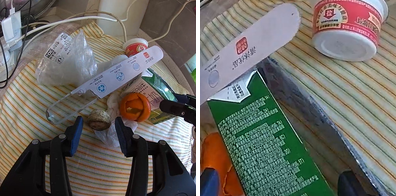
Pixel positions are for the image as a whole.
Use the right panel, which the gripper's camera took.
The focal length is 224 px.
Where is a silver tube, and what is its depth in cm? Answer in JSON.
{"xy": [347, 150], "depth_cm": 14.2}
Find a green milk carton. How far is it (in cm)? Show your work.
Position in the image: (273, 162)
Endpoints: (238, 175), (303, 144)
Apparent size = √((303 − 238)² + (175 − 144)²) = 72 px
Real size ≈ 3.8 cm
Depth = focal length × real size ÷ apparent size = 224 × 3.8 ÷ 72 = 11.8 cm
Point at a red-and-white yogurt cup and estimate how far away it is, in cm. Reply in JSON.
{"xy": [346, 20], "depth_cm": 15.1}
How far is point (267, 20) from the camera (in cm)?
12.2
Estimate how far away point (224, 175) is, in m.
0.143
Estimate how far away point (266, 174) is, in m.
0.110
